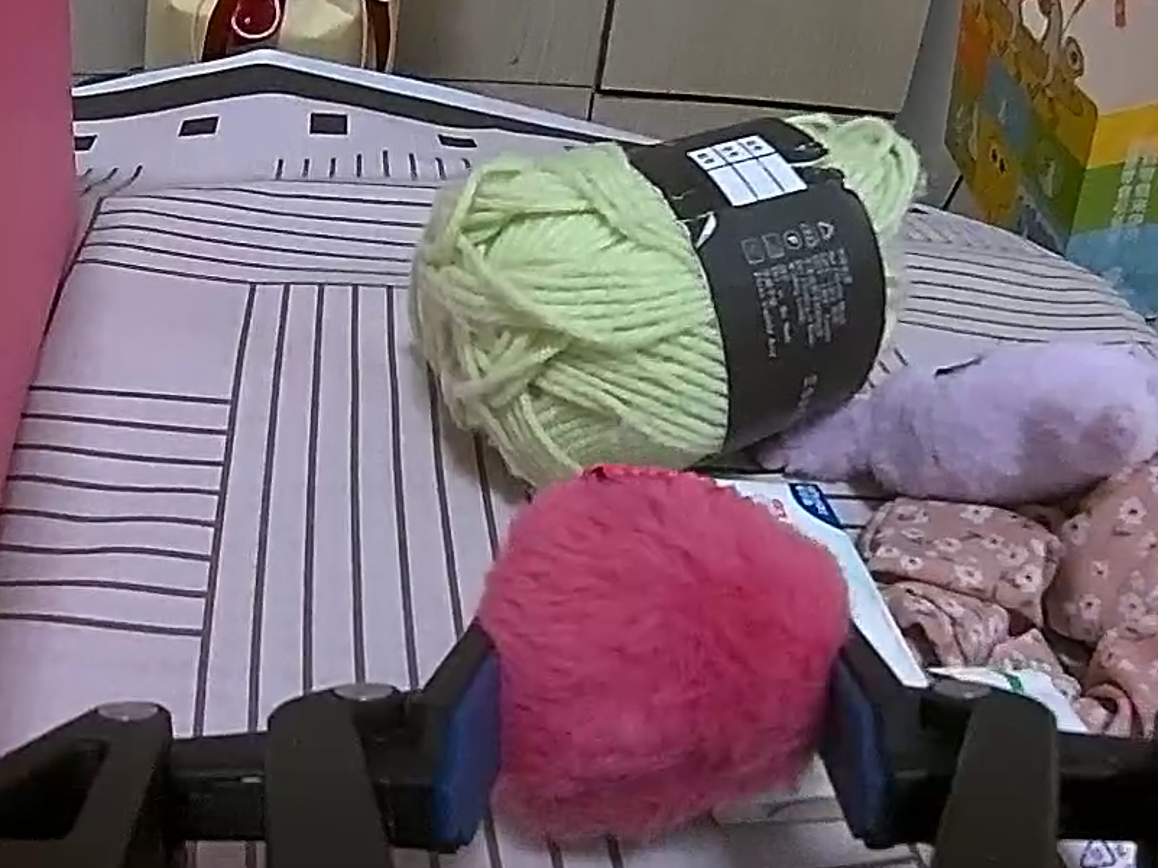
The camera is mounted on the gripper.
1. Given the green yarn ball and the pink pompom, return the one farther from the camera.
The more distant is the green yarn ball.
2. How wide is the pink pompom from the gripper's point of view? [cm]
Approximately 4.5 cm.
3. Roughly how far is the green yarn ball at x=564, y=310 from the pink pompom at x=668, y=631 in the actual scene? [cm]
Roughly 9.0 cm in a straight line.
